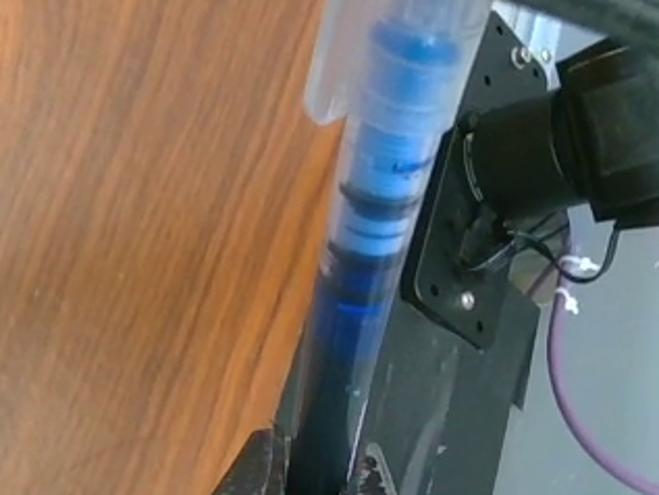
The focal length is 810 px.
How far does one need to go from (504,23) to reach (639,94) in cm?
17.5

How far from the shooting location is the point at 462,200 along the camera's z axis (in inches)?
16.99

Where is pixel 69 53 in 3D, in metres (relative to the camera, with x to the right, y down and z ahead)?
(-0.095, -0.071, 0.306)

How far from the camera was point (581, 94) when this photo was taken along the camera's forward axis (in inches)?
14.43

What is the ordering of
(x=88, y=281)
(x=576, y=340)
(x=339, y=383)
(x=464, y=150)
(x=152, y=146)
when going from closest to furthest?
1. (x=339, y=383)
2. (x=88, y=281)
3. (x=152, y=146)
4. (x=464, y=150)
5. (x=576, y=340)

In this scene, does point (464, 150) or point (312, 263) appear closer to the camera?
point (312, 263)

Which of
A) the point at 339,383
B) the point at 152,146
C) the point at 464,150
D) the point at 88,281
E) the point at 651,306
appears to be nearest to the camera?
the point at 339,383

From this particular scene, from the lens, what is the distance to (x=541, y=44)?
1.801ft

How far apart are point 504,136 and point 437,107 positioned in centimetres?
34.5

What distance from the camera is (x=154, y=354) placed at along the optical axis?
0.307 meters

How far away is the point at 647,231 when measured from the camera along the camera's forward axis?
1.986ft

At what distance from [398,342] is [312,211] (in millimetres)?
76

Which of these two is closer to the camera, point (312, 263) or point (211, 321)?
point (211, 321)

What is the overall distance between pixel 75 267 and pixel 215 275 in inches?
2.38

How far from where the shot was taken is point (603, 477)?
1.664ft

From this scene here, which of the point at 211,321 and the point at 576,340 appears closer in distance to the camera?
the point at 211,321

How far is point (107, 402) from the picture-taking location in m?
0.289

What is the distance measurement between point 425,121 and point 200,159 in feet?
0.859

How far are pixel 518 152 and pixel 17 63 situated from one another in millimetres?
237

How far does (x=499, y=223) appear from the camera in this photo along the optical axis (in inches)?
17.27

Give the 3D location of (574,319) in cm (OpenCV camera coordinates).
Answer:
(15.7, 4.6, 51.2)

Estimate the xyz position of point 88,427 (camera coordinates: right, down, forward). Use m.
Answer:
(-0.084, 0.063, 0.283)

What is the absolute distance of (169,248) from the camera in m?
0.321
